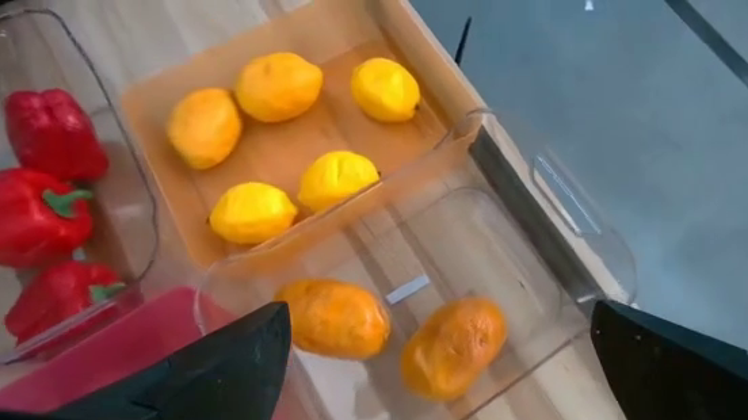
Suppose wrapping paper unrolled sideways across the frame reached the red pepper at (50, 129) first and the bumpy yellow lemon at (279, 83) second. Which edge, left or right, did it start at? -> left
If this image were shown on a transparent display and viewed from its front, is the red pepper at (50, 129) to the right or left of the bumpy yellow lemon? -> left
